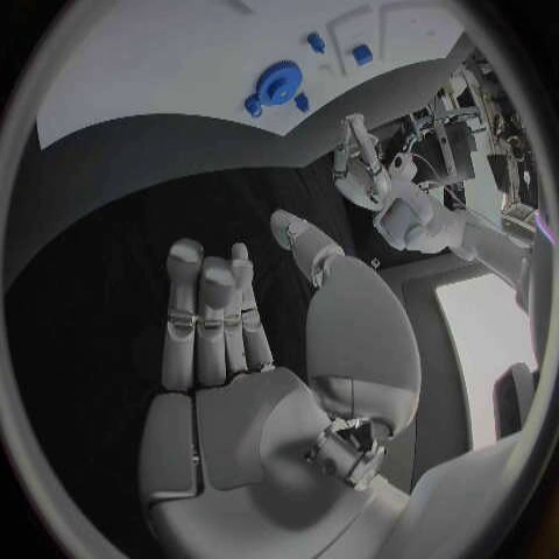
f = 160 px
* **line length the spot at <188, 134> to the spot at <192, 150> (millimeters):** 43
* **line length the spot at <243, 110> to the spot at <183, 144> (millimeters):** 97
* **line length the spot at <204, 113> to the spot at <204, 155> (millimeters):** 107
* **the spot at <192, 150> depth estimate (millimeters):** 202
